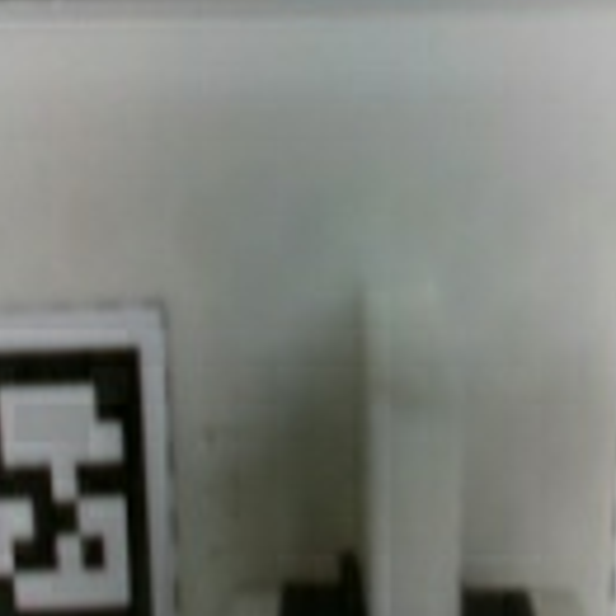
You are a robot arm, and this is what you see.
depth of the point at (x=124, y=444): 11.1 centimeters
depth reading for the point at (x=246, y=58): 10.1 centimeters
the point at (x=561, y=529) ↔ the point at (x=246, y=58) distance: 6.1 centimeters
